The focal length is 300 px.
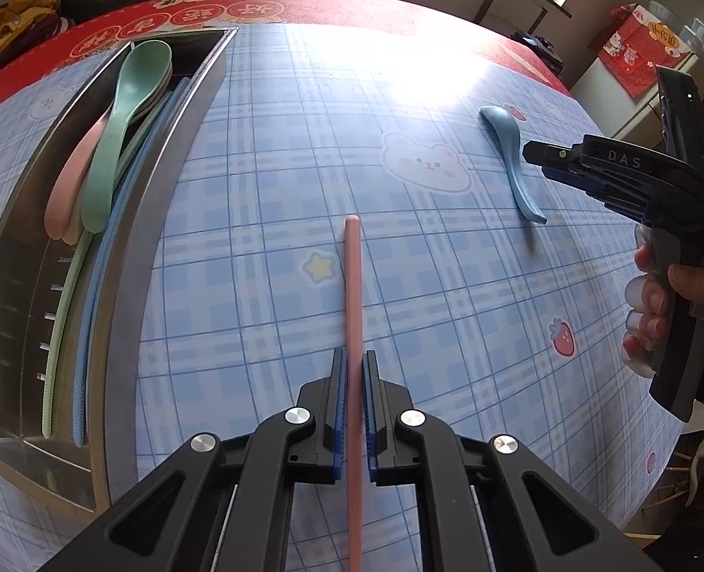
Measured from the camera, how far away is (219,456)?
0.06 m

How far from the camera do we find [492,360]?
14.9 centimetres

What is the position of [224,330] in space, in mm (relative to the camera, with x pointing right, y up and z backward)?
(-55, -19, -123)

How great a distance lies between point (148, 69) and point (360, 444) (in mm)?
256

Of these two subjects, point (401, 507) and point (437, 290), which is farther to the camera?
point (437, 290)

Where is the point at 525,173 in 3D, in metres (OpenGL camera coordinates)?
(0.151, 0.097, -0.220)

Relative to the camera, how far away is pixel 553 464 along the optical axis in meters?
0.14

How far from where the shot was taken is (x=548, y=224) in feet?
0.67

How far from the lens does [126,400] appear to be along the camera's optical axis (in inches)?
3.50

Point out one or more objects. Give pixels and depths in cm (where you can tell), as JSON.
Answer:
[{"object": "metal tray", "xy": [120, 298], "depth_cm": 8.3}, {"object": "pink spoon", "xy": [68, 189]}, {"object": "worktop", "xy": [452, 298], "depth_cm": 15.6}, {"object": "green spoon", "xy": [120, 135], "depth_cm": 11.3}, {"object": "pink chopstick", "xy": [353, 298], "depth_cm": 13.9}]

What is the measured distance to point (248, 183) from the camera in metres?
0.15

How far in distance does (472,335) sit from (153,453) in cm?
16.5

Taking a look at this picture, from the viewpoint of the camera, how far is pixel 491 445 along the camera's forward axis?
0.217 feet

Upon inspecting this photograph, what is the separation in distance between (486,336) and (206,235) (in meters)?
0.15

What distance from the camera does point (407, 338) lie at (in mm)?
142

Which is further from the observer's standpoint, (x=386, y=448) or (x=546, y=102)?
(x=546, y=102)

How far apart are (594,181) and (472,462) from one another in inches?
8.98
